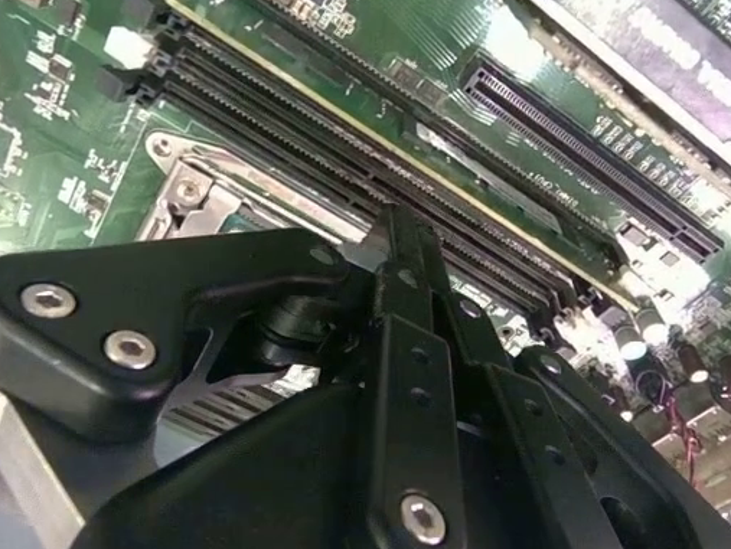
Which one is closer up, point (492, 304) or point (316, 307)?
point (316, 307)
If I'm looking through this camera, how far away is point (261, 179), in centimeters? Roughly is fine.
17
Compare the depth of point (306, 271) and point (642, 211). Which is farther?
point (642, 211)
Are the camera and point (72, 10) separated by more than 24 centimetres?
No
